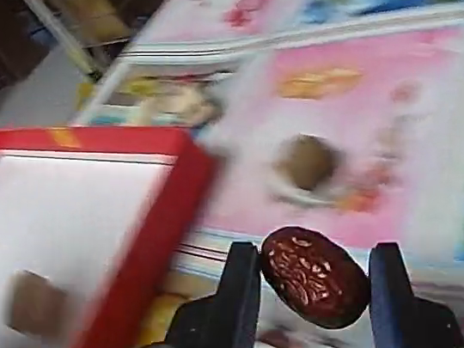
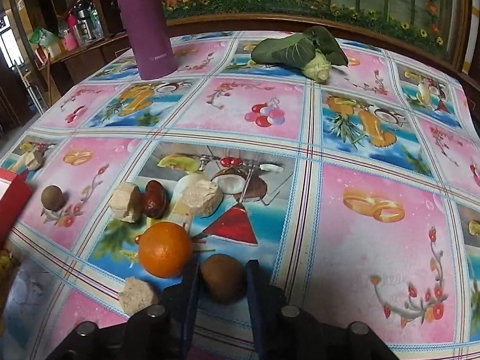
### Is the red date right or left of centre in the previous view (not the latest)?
right

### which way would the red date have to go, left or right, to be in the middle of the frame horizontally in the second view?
right

